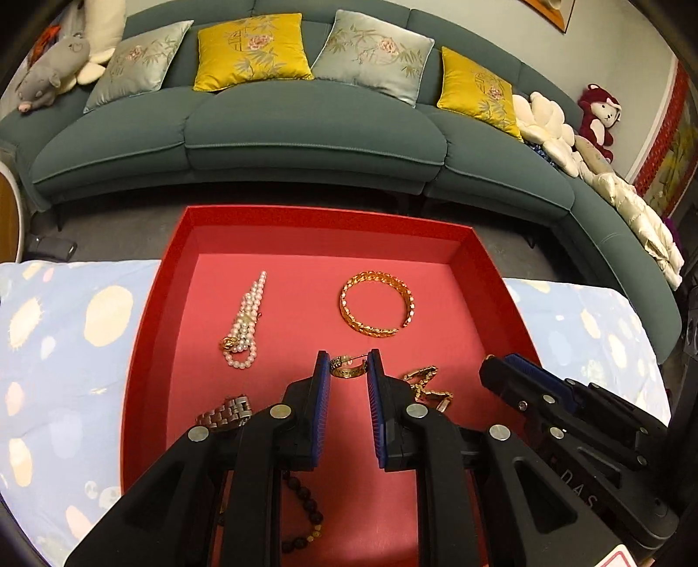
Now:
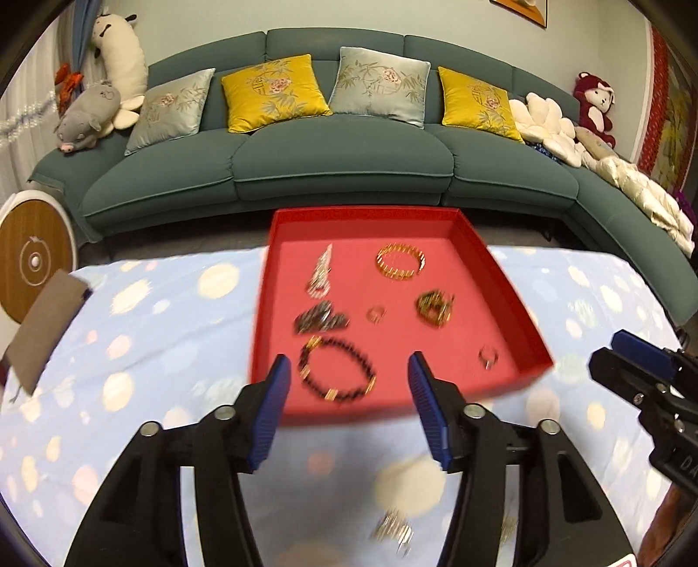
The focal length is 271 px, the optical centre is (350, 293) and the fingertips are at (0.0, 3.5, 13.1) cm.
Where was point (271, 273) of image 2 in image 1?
[152, 319]
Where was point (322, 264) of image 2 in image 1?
[249, 305]
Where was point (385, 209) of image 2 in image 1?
[361, 215]
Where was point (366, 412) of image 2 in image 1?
out of view
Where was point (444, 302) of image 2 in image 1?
[444, 395]
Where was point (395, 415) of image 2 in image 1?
out of view
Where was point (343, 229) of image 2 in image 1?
[294, 240]
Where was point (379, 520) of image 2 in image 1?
out of view
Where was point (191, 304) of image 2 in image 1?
[76, 351]
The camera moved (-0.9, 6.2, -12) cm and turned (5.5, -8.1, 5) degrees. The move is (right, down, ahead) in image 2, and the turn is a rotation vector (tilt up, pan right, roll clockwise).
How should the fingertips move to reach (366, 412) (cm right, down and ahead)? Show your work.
In image 1: out of view, so can't triangulate
Depth by eye ≈ 16.4 cm
Right of the camera ≈ 1.0 cm
Down from the camera ≈ 7.8 cm
From the fingertips = (right, down, depth) - fingertips = (1.0, 7.8, 16.4) - (0.0, 3.5, 13.1) = (1.0, 4.3, 3.3) cm
Between the fingers? no
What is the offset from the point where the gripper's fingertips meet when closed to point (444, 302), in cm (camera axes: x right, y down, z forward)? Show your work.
In image 1: (444, 395)
Lens distortion: small
With the camera's turn undone = (444, 395) rotated by (-5.5, 8.1, -5) degrees = (506, 423)
Shift in y = 423 - 302 = 121 px
Pixels from centre = 423 - 293 = 130 px
Depth = (focal length × move down - pixels from centre × move ahead) / shift = (271 × 6.2 - 130 × (-12)) / 121 = (1680.2 - (-1560)) / 121 = 3240.2 / 121 = 26.8 cm
Right of the camera ≈ 9.7 cm
Down from the camera ≈ 1.0 cm
From the fingertips = (right, down, depth) - fingertips = (9.7, 1.0, 26.8) - (0.0, 3.5, 13.1) = (9.7, -2.5, 13.7) cm
Between the fingers? no
